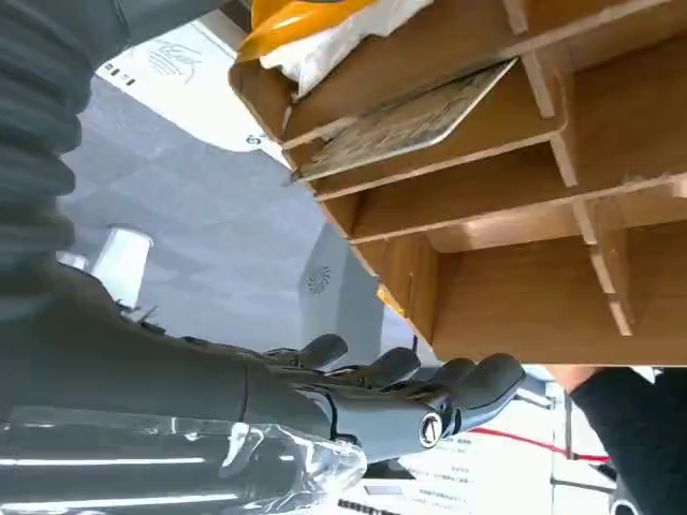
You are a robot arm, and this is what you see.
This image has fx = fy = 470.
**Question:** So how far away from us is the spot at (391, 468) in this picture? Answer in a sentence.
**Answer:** The range from the camera to the spot at (391, 468) is 50.4 in.

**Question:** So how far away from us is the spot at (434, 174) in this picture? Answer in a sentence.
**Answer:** The range from the camera to the spot at (434, 174) is 7.2 in.

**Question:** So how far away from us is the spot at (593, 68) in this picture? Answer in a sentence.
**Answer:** The range from the camera to the spot at (593, 68) is 5.9 in.

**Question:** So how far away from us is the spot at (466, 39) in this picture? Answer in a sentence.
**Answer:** The range from the camera to the spot at (466, 39) is 5.0 in.

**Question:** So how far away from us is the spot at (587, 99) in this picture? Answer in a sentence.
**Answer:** The range from the camera to the spot at (587, 99) is 5.8 in.

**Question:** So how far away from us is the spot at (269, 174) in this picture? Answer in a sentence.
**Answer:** The range from the camera to the spot at (269, 174) is 78.2 in.

